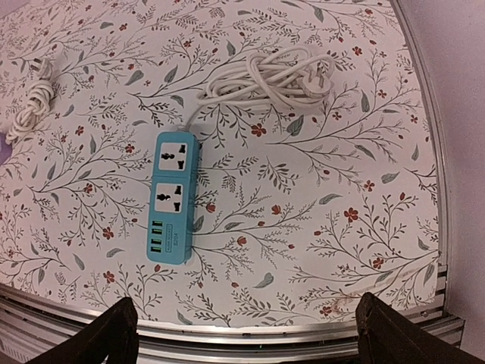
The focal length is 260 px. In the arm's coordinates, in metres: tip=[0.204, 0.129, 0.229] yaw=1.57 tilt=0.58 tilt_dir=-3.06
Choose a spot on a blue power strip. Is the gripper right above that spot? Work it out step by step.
Blue power strip: pixel (176, 164)
Where the gripper would land: (255, 249)
Gap right in the image ≈ -0.090 m
Gap up in the image ≈ 0.103 m
Image right, in the arm's axes = (cos(yaw), sin(yaw)) = (cos(1.57), sin(1.57)) = (0.001, 1.000)
Image up, in the arm's axes = (-sin(yaw), cos(yaw)) = (-1.000, 0.001)
Move = gap right × image right + gap up × image up = -0.090 × (0.001, 1.000) + 0.103 × (-1.000, 0.001) = (-0.103, -0.090) m
New position = tip + move = (0.204, 0.129) + (-0.103, -0.090) = (0.101, 0.039) m
Distance to move = √((-0.103)² + (-0.090)²) = 0.137 m
Lined up (within 0.02 m)? 0.137 ≥ 0.02, so no
